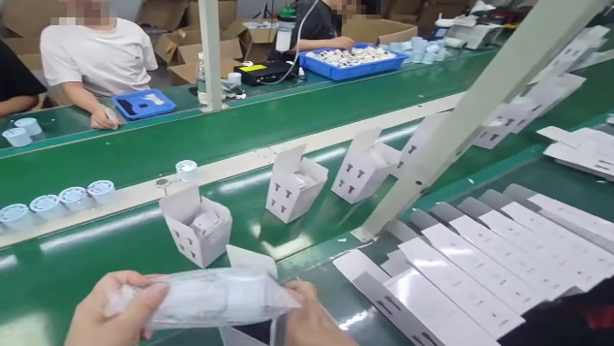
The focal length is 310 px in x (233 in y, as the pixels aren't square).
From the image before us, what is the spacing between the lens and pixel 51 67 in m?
0.897

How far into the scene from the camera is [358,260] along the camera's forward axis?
66.5cm

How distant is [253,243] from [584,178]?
3.211ft

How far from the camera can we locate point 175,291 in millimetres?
302

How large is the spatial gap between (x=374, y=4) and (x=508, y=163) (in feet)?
3.867

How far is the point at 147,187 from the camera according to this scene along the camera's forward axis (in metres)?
0.701

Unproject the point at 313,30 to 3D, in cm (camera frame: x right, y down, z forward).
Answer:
(2.7, -92.1, 149.2)

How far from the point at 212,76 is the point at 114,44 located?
45.2 centimetres

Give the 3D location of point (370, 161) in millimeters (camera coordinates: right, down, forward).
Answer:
(129, -34, 708)

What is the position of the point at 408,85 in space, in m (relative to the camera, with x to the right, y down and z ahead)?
(0.488, -0.584, 1.661)

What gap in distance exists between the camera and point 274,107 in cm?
151.7

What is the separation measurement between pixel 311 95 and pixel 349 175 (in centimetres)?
87.8

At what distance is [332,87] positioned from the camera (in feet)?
4.768

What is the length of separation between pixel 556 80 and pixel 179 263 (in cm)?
133.7

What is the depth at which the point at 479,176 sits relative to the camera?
987 millimetres

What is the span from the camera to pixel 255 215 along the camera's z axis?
0.838 metres

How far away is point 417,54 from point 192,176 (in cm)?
151.2

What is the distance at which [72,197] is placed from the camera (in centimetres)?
58.8
